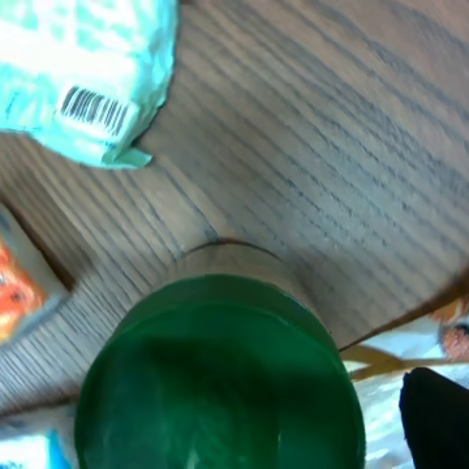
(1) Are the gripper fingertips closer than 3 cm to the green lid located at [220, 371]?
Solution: yep
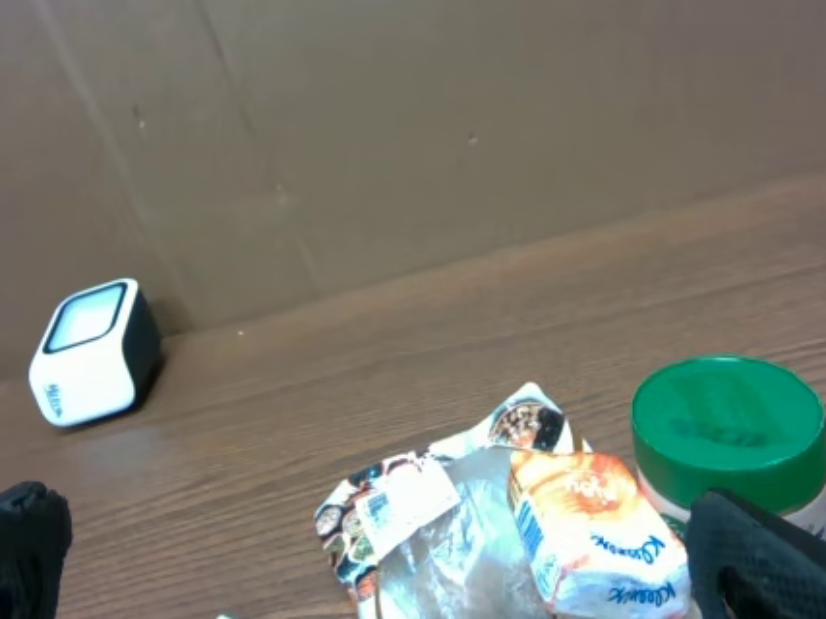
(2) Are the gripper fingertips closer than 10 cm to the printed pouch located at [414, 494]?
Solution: nope
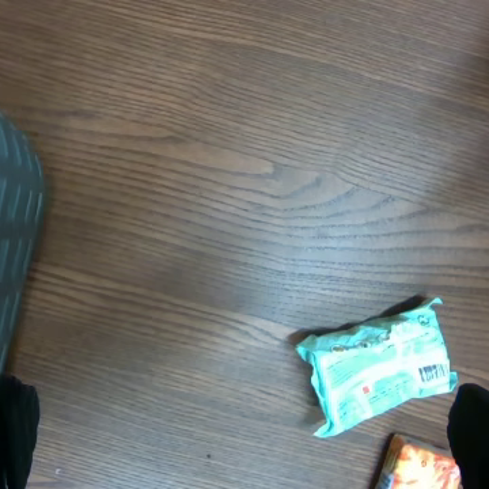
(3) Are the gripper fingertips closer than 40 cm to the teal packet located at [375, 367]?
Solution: yep
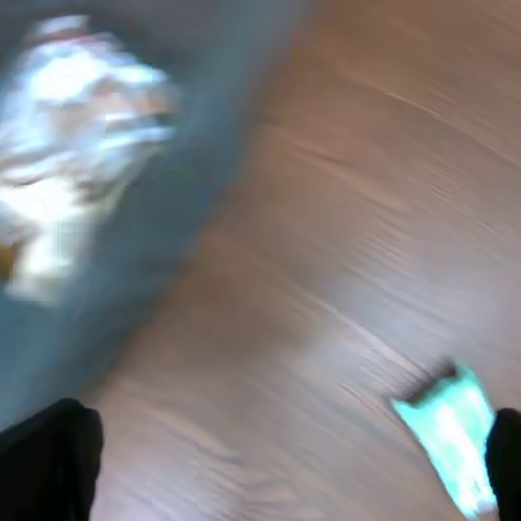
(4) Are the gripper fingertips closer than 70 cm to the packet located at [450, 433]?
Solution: yep
